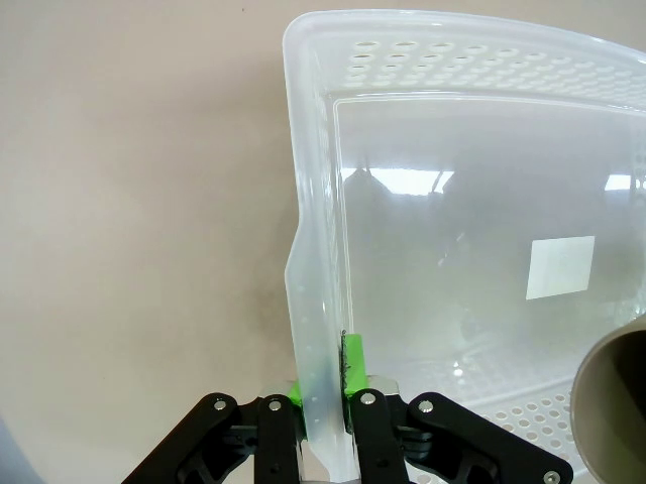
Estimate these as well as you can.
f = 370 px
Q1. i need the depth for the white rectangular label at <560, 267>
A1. 189 mm.

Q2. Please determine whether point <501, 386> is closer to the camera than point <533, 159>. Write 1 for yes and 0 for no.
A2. 0

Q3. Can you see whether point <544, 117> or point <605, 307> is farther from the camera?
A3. Point <605, 307>, by depth.

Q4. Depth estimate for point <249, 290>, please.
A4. Looks like 199 mm.

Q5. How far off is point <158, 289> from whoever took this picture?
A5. Close to 201 mm.

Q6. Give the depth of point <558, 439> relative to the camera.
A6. About 185 mm from the camera.

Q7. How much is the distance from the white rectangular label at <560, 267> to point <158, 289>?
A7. About 241 mm, straight-line.

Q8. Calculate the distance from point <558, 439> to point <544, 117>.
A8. My estimate is 204 mm.

